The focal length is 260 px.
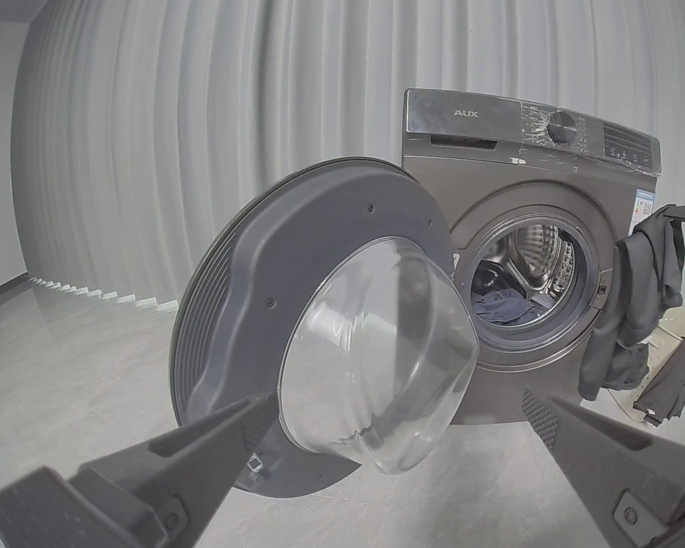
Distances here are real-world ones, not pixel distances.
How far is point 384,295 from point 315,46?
103.6 centimetres

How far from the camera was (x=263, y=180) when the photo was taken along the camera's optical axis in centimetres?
102.2

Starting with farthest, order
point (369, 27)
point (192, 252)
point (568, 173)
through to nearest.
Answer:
point (192, 252) > point (369, 27) > point (568, 173)

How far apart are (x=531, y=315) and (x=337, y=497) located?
701 mm

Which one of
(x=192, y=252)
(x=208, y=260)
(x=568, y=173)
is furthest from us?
(x=192, y=252)

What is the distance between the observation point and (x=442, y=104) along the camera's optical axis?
1.227ft

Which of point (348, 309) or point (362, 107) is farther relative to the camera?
point (362, 107)

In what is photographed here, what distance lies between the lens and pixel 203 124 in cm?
95.5

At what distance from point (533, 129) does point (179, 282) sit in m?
1.605

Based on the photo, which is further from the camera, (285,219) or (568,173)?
(568,173)

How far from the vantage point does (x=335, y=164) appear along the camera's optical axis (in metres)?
0.226

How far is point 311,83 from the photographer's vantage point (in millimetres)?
843

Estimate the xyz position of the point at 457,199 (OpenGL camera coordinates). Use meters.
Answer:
(0.207, 0.138, -0.430)

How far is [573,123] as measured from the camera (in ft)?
0.994

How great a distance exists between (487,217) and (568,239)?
22.1 cm

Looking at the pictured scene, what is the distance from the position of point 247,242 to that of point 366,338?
0.130 meters

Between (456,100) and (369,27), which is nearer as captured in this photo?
(456,100)

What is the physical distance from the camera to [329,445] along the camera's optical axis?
0.254 meters

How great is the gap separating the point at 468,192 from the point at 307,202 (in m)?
0.350

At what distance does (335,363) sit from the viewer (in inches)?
8.87

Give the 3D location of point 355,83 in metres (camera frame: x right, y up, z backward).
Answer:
(0.022, 0.702, -0.822)

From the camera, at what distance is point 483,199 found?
0.421 meters

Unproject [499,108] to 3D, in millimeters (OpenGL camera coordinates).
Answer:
(265, 296, -348)
